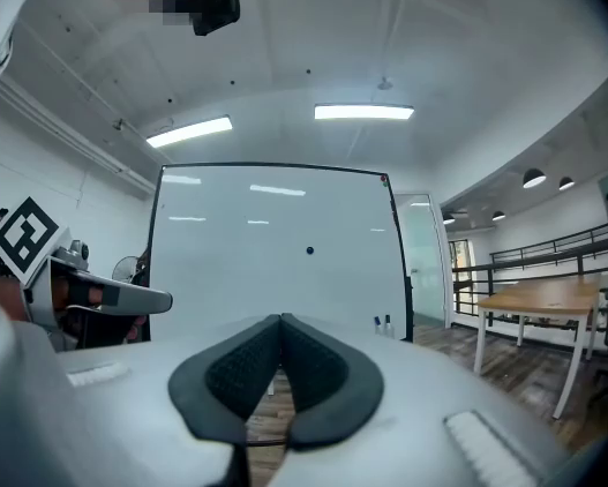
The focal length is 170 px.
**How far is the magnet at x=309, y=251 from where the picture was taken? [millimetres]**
approx. 708 millimetres

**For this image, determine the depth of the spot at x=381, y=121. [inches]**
approx. 94.9 inches

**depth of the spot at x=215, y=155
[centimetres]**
approx. 266.2 centimetres

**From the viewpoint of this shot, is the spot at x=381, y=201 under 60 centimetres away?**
nope

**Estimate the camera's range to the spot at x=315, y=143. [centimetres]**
approx. 276.3 centimetres

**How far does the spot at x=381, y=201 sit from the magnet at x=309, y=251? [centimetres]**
approx. 46.6 centimetres

